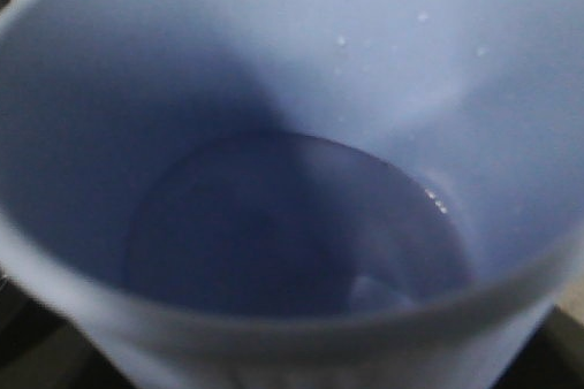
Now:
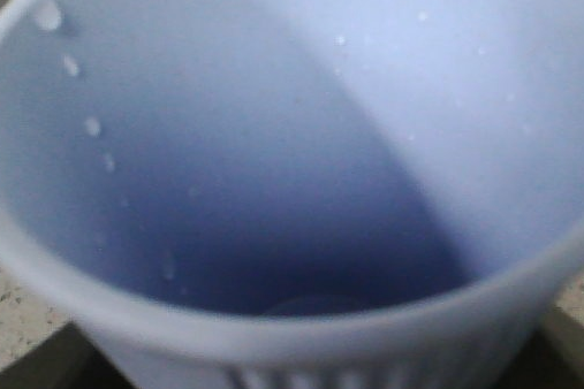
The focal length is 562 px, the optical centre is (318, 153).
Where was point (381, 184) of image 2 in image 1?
out of view
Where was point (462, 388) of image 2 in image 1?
on the gripper
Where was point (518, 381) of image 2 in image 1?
on the gripper
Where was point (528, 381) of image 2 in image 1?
on the gripper
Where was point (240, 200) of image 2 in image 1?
out of view
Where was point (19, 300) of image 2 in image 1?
out of view
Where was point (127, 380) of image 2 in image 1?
on the gripper
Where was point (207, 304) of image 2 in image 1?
on the gripper
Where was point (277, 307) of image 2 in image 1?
out of view
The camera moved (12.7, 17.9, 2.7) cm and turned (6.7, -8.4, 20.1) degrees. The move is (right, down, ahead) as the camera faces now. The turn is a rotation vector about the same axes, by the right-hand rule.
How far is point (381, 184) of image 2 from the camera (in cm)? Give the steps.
In image 1: out of view, so can't triangulate
Depth ≈ 13.0 cm
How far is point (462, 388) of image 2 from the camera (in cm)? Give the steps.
In image 1: it moves with the camera, so can't triangulate
Depth ≈ 7.0 cm
